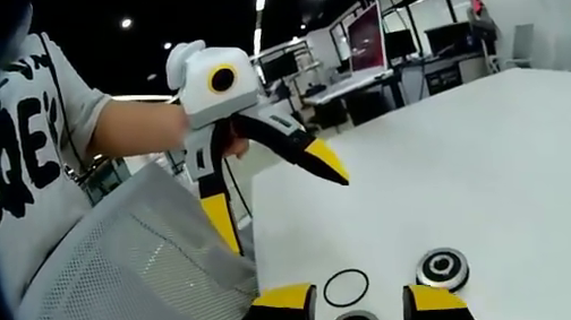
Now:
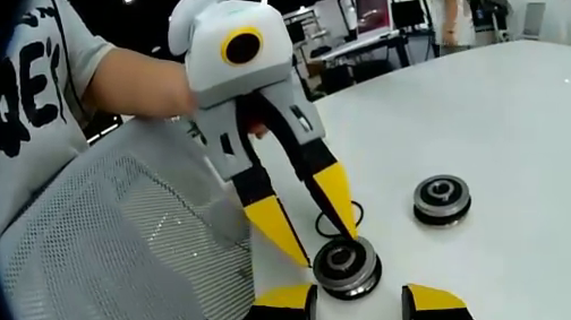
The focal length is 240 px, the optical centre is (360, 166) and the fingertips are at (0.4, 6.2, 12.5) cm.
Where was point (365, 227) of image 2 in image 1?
[370, 296]
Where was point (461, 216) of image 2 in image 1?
[460, 287]
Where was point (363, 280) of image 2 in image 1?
out of view
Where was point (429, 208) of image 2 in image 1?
[431, 283]
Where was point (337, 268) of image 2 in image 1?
out of view
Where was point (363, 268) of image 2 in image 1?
out of view
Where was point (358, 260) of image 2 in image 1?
out of view
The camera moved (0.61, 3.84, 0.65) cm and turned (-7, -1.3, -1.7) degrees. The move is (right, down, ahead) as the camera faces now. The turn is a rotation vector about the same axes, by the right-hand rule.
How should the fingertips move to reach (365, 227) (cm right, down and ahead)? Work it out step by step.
Same point in image 1: (370, 296)
Lens distortion: too large to triangulate
Depth ≈ 18.4 cm
Right of the camera ≈ 0.4 cm
Down from the camera ≈ 4.9 cm
From the fingertips = (right, down, depth) - fingertips = (0.4, 4.9, 18.4) - (0.4, 6.2, 12.5) = (0.0, -1.3, 5.9) cm
Would the fingertips close on that exact spot? no
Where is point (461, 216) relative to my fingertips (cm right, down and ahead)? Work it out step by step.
Same point in image 1: (460, 287)
Lens distortion: too large to triangulate
Depth ≈ 15.4 cm
Right of the camera ≈ 7.1 cm
Down from the camera ≈ 3.5 cm
From the fingertips = (right, down, depth) - fingertips = (7.1, 3.5, 15.4) - (0.4, 6.2, 12.5) = (6.7, -2.7, 2.9) cm
Would the fingertips close on that exact spot? no
